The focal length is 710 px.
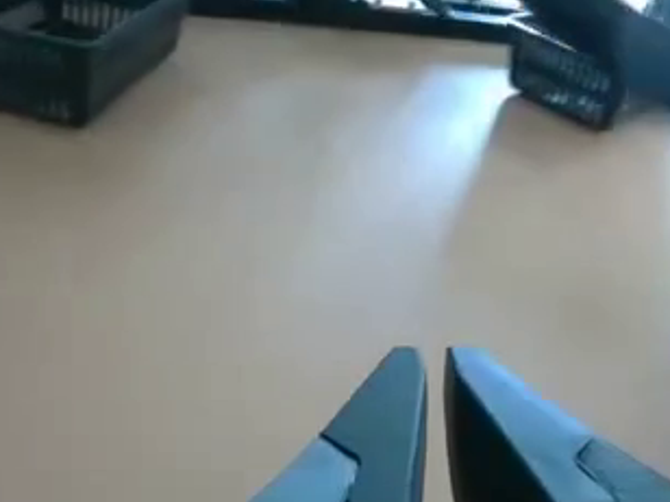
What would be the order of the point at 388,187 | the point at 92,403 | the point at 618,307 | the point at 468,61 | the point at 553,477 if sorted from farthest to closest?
the point at 468,61, the point at 388,187, the point at 618,307, the point at 92,403, the point at 553,477

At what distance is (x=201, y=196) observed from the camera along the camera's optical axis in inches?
14.14

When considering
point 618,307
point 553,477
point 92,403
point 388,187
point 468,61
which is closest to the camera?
point 553,477

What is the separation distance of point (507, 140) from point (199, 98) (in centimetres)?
20.3

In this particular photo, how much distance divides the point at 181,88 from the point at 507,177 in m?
0.21

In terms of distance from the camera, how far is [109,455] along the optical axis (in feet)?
0.73

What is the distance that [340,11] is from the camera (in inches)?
23.78

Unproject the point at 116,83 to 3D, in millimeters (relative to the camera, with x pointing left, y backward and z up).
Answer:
(121, -407, 93)

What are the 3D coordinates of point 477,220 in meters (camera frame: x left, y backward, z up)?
(-0.077, -0.381, 0.016)

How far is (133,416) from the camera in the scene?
9.37 inches

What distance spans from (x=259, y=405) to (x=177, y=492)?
44 millimetres

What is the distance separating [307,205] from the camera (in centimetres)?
36.7

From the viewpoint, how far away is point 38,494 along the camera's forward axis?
20.9cm

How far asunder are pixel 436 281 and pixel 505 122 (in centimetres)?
21.6

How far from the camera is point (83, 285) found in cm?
28.9

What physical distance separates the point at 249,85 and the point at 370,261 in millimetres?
200

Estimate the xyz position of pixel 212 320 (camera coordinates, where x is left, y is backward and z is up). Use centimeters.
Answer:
(4.8, -28.4, -2.8)

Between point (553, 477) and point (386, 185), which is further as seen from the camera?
point (386, 185)

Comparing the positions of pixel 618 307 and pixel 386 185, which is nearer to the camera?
pixel 618 307

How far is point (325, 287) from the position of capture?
1.020ft

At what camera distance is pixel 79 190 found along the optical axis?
0.35 metres

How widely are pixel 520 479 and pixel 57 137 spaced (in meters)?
0.36

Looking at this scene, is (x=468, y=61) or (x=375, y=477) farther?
(x=468, y=61)
